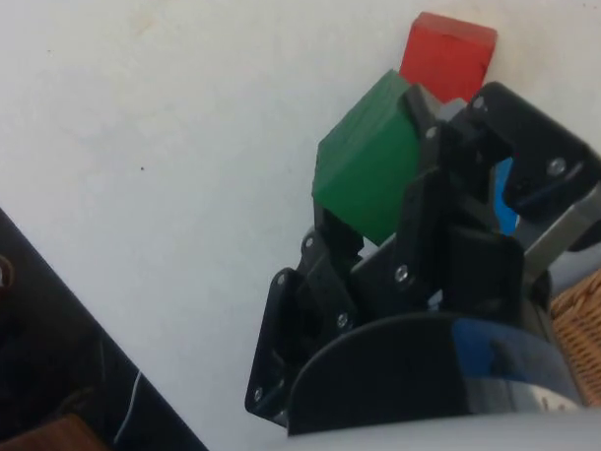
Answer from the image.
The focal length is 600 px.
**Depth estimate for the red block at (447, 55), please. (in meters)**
0.345 m

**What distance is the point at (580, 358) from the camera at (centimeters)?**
44.7 cm

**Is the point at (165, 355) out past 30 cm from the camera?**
yes

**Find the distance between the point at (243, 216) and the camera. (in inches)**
19.5 in

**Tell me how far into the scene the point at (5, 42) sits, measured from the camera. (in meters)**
0.488 m

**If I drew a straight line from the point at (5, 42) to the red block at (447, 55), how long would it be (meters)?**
0.355 m

